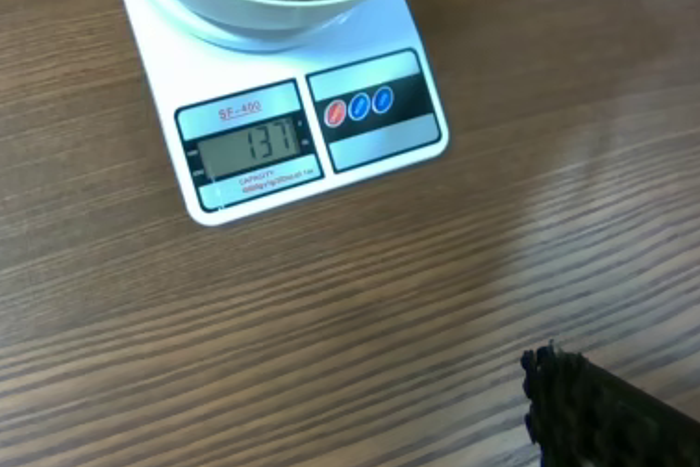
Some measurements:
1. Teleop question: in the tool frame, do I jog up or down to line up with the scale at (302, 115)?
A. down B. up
A
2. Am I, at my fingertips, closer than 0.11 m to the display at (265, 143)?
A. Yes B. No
B
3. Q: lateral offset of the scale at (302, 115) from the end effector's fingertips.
right: 0.020 m
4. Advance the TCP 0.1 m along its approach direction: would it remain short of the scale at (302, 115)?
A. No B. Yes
B
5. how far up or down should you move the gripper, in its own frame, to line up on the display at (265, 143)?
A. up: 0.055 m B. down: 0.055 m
B
